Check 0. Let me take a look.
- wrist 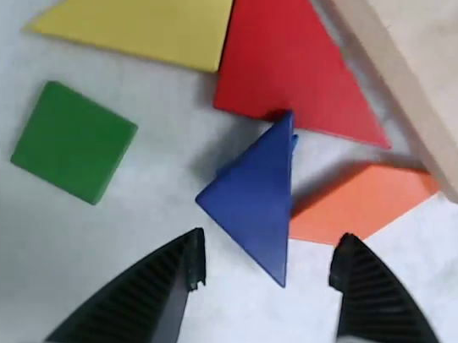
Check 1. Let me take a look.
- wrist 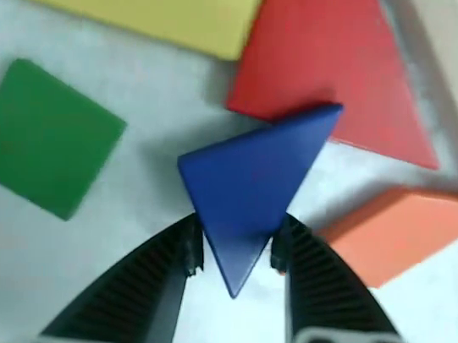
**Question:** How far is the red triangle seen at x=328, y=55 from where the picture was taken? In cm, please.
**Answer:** Estimated at 11.0 centimetres.

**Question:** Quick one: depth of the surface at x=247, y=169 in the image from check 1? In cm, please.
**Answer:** That's 11.2 centimetres.

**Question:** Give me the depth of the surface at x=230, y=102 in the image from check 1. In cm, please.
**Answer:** I'd estimate 11.2 centimetres.

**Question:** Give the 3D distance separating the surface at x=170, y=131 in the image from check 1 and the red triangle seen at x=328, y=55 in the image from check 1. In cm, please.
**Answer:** Straight line: 5.1 centimetres.

